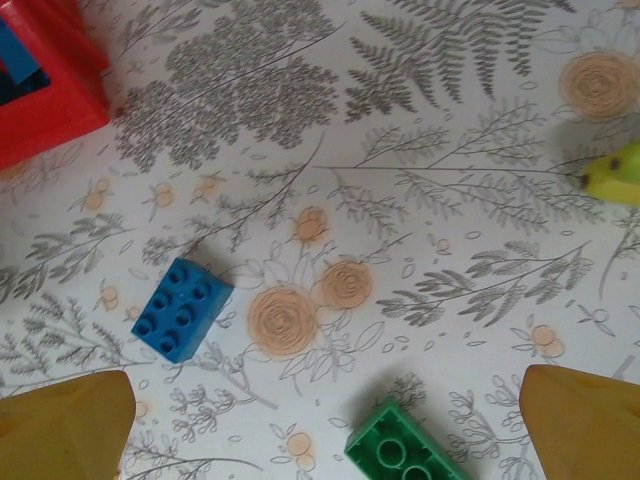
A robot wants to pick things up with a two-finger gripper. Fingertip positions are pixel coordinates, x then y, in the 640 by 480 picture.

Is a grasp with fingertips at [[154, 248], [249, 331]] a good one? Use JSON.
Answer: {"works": true}

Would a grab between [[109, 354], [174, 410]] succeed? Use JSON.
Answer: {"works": false, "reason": "misses"}

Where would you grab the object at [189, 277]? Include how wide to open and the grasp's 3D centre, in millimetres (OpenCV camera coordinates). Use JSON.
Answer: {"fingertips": [[151, 283], [226, 335]], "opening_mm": 55, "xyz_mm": [-76, 39, 220]}

